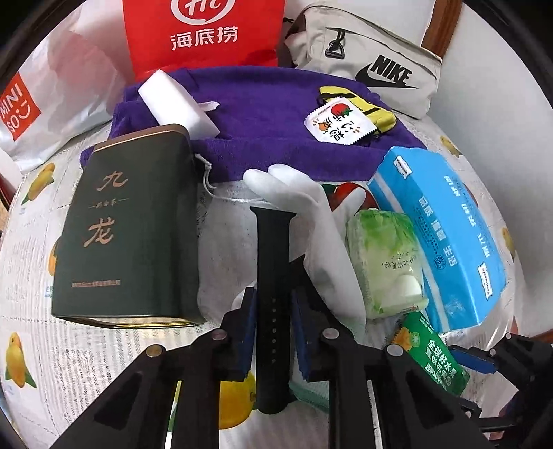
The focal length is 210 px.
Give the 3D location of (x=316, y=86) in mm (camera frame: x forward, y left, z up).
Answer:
(263, -68, 239)

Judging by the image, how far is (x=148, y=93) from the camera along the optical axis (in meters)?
0.128

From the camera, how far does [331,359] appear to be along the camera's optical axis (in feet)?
0.225

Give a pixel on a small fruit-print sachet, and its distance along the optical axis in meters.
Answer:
[339,121], 0.197 meters

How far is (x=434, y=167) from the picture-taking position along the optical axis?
13.5 centimetres

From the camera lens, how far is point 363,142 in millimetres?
206

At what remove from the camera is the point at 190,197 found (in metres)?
0.124

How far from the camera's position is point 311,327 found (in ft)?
0.279

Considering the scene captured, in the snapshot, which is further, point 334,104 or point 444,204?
point 334,104

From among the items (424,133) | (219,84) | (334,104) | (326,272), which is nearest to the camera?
(326,272)

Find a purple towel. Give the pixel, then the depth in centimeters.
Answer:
[259,121], 21.3 centimeters

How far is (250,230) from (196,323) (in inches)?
3.00

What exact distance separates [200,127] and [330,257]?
137 mm

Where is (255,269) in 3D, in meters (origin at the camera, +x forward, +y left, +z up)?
(0.142, 0.012, -0.020)

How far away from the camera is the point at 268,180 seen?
146 mm

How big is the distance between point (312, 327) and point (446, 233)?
115 millimetres

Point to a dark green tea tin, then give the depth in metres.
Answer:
(127,235), 0.077 metres

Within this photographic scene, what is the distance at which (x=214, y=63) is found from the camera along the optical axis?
224 millimetres

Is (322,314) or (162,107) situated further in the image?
(162,107)

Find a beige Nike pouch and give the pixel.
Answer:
[373,58]

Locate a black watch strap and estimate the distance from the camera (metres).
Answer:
(272, 276), 0.126 metres

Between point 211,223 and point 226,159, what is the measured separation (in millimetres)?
51

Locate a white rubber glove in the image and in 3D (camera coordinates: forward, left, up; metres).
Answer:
[311,207], at (0.134, -0.025, 0.021)
